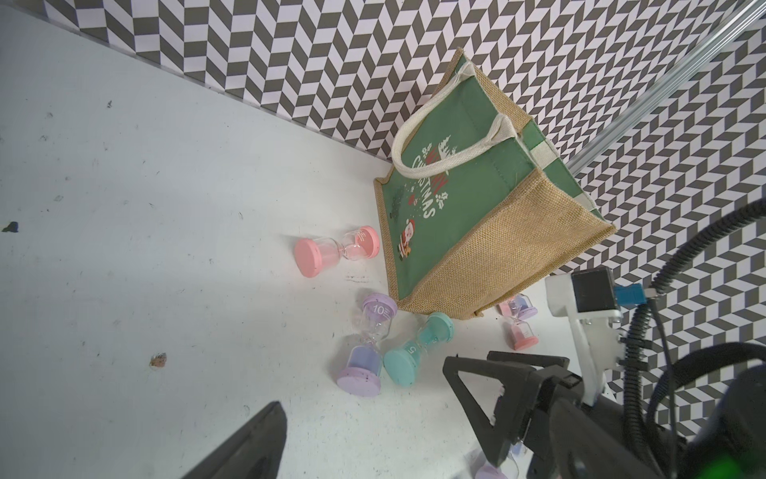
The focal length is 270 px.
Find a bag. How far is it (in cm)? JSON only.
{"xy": [488, 213], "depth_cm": 26.9}
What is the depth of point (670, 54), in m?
0.572
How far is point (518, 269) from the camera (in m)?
0.338
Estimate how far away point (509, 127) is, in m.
0.256
